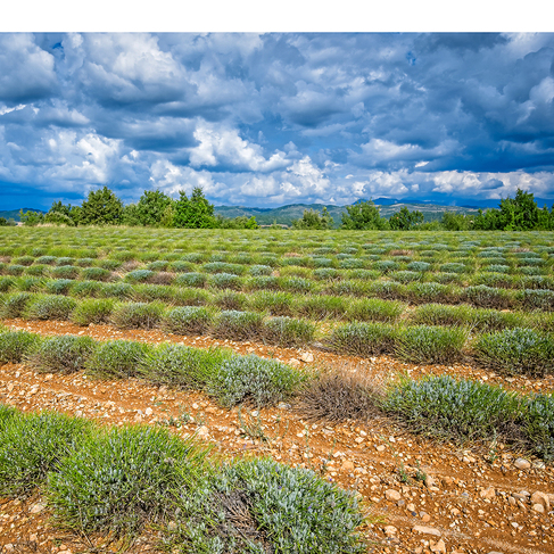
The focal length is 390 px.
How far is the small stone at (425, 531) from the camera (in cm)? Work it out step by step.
Endpoints: (412, 528), (440, 532)
Physical size ≈ 19.8 cm
Size in the image = √((440 − 412)² + (532 − 528)²) = 28 px
Distance from the camera = focal length × physical size / size in the image = 390 × 19.8 / 28 = 275.8 cm
